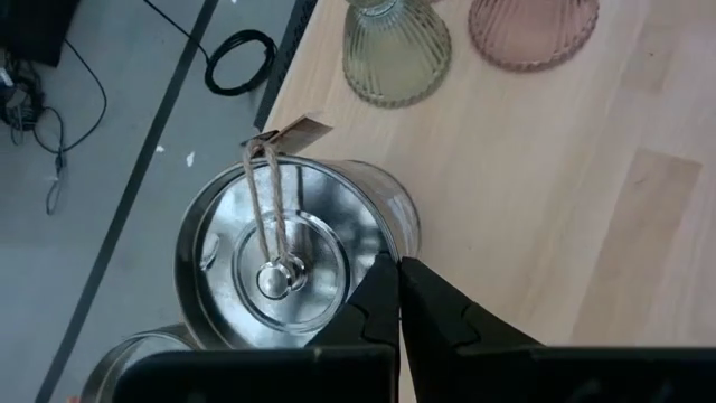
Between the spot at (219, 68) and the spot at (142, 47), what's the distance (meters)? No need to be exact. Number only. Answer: 0.5
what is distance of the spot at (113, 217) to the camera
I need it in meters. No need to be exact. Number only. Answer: 1.5
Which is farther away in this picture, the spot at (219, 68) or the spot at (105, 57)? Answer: spot at (105, 57)
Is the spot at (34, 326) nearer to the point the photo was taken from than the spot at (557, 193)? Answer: nope
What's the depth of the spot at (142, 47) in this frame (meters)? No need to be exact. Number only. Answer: 1.6
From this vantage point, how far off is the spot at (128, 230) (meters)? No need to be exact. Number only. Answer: 1.5
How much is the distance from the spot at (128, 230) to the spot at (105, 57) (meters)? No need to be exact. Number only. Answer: 0.8
